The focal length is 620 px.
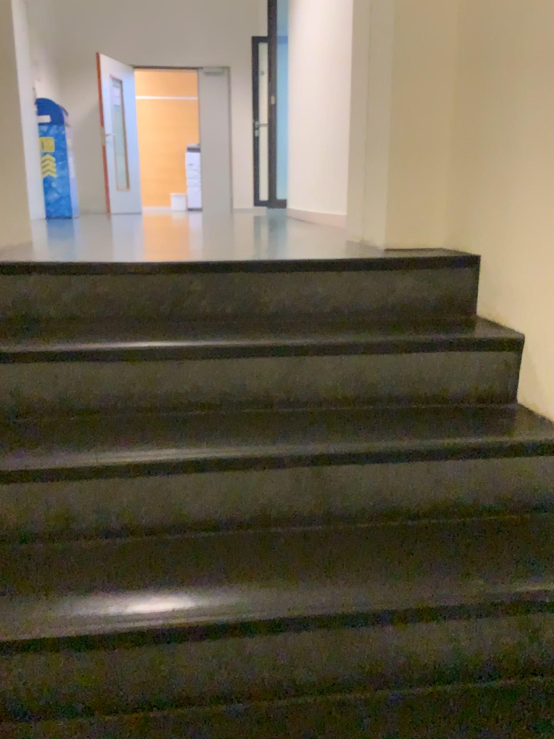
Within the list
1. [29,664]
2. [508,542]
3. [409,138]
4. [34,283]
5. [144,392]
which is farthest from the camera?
[409,138]

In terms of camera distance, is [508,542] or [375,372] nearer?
[508,542]

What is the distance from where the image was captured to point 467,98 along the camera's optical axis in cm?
173

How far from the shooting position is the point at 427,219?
1.93m

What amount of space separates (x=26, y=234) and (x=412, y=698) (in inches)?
76.0

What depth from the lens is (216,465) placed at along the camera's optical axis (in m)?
1.22

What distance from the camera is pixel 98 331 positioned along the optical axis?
5.29 ft

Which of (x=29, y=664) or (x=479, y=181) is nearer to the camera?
(x=29, y=664)

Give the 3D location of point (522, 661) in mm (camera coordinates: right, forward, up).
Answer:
(426, 1070, -517)

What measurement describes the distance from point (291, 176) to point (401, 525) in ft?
10.7

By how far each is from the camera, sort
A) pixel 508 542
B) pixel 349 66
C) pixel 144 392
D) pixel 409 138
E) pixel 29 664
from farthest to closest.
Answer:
1. pixel 349 66
2. pixel 409 138
3. pixel 144 392
4. pixel 508 542
5. pixel 29 664

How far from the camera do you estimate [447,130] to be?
185 cm

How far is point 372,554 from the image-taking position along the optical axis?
1.20 m

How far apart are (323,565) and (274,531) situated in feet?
0.42

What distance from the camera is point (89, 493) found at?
1204mm

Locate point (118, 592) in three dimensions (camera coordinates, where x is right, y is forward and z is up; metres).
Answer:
(-0.27, 1.06, -0.39)

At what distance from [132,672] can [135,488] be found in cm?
33

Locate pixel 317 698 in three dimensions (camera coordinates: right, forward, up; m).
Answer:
(0.07, 1.04, -0.57)

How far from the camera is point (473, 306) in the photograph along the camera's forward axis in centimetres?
174

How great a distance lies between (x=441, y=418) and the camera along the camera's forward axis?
1.48 metres

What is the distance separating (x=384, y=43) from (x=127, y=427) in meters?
1.42

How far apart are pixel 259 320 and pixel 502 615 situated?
909 mm
